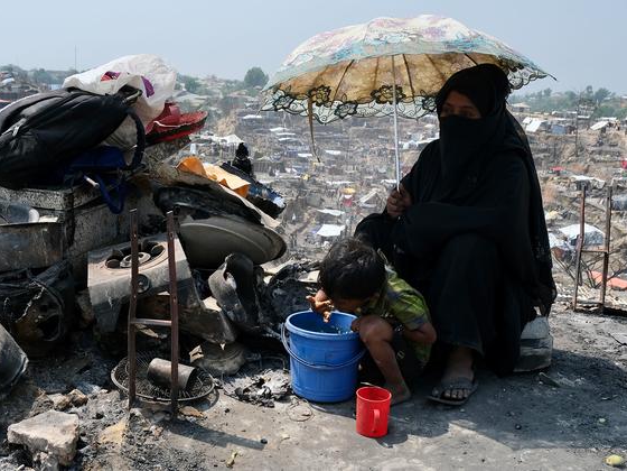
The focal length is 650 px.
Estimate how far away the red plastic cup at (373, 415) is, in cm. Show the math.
Opposite edges: (373, 385), (373, 438)
Actual size ~ 21.5 cm
Size in pixels = 438 - 385 = 53 px
Depth = focal length * actual size / size in pixels = 650 * 21.5 / 53 = 263.7 cm
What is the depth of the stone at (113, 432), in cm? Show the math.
Opposite edges: (99, 433), (126, 433)
Actual size ~ 10.9 cm
Size in pixels = 126 - 99 = 27 px
Depth = focal length * actual size / size in pixels = 650 * 10.9 / 27 = 262.4 cm
